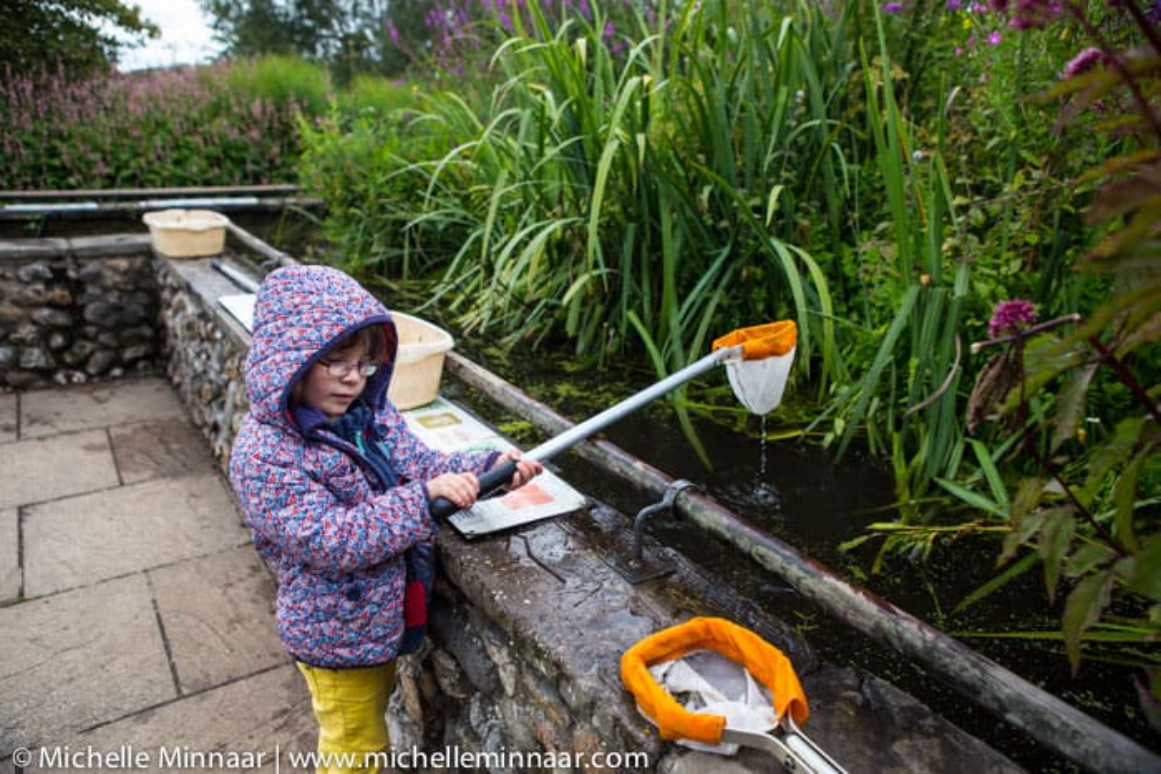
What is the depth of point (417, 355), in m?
2.29
